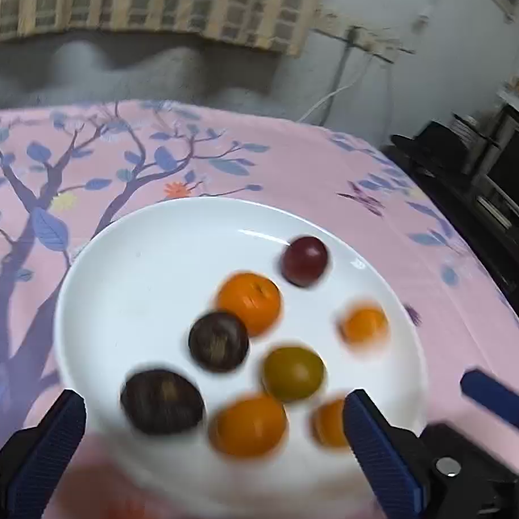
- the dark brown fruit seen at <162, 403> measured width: 4.1 cm
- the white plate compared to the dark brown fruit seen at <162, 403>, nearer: the dark brown fruit
